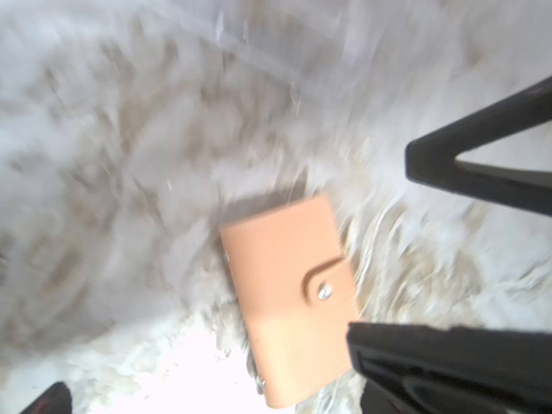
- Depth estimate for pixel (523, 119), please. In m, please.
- 0.104 m
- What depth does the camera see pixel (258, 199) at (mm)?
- 196 mm
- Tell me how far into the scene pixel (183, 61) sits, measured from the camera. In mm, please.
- 182 mm
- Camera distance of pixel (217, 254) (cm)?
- 17.6 cm
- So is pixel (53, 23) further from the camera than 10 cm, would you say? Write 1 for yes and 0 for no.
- 1
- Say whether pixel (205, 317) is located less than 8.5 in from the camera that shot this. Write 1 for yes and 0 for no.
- 1
